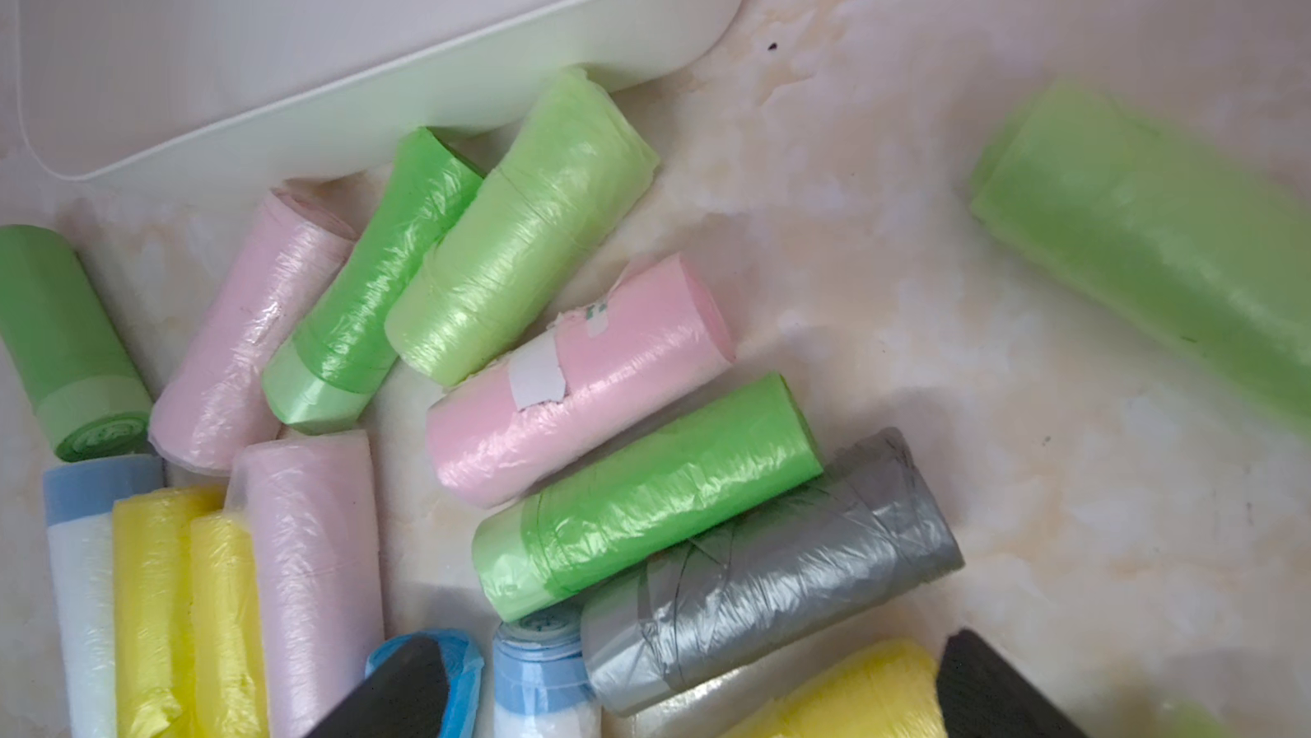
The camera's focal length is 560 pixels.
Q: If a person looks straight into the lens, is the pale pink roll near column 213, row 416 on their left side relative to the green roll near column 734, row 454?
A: No
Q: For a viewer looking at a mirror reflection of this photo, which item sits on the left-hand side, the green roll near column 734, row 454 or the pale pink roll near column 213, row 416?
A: The green roll
